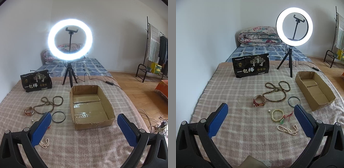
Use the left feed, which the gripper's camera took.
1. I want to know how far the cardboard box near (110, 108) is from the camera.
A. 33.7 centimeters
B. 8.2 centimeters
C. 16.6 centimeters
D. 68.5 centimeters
A. 33.7 centimeters
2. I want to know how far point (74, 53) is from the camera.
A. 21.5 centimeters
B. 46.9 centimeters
B. 46.9 centimeters
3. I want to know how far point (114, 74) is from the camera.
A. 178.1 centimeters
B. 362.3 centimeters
A. 178.1 centimeters
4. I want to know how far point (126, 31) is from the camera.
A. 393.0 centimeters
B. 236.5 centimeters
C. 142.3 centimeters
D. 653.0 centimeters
C. 142.3 centimeters
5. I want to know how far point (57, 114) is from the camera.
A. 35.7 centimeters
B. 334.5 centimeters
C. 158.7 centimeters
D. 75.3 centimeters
A. 35.7 centimeters
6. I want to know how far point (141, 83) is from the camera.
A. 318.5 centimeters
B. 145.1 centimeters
B. 145.1 centimeters
